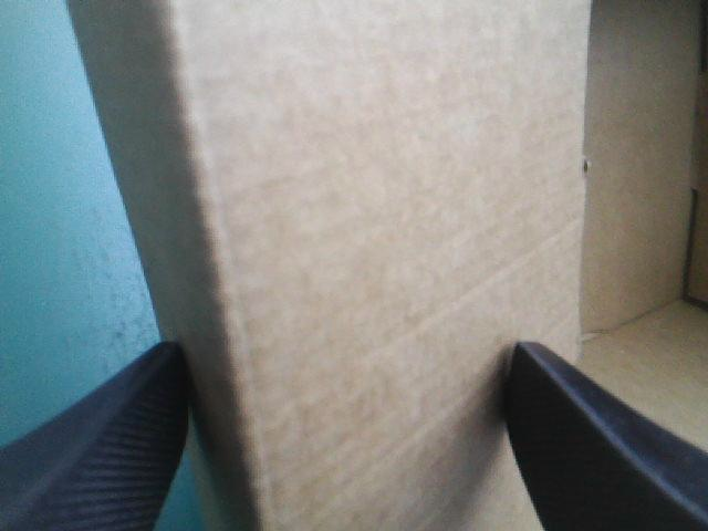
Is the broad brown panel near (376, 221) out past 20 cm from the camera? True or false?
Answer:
False
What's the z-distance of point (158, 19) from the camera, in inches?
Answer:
Roughly 2.7 in
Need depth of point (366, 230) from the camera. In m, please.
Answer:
Roughly 0.092 m
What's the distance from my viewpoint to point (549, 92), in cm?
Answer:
Roughly 12.7 cm
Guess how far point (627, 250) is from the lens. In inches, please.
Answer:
Roughly 15.9 in
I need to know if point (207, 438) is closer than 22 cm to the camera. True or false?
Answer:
True
